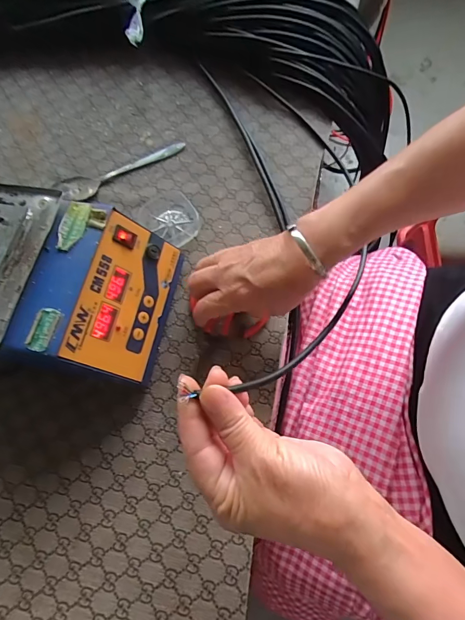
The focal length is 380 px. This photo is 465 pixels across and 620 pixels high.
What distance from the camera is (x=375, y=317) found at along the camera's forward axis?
39.6cm

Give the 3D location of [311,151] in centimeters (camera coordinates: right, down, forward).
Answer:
(8.7, -17.6, 41.4)

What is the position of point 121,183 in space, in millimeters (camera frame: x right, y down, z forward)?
(-124, -141, 420)

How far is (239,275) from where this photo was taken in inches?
11.93

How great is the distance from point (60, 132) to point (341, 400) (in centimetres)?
43.8

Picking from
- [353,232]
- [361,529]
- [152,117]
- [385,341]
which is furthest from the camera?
[152,117]

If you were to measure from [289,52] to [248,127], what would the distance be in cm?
8.7

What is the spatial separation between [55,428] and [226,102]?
391 millimetres

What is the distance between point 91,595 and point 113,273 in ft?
0.839

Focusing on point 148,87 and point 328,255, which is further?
point 148,87

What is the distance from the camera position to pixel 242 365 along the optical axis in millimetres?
350

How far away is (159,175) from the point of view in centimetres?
42.1

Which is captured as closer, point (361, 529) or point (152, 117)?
point (361, 529)

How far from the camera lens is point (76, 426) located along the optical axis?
0.338 metres

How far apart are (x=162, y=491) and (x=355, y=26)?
1.797 ft

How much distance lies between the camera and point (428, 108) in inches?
37.74

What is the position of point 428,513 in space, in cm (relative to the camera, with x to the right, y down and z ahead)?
(16.1, 16.6, 30.7)

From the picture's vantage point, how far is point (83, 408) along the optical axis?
13.52 inches

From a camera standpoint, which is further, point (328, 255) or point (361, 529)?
point (328, 255)

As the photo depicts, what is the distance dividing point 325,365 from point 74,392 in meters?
0.252

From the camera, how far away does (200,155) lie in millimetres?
425

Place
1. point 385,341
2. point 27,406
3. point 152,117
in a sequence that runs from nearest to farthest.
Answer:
point 27,406
point 385,341
point 152,117

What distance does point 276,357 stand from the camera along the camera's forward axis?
0.347m
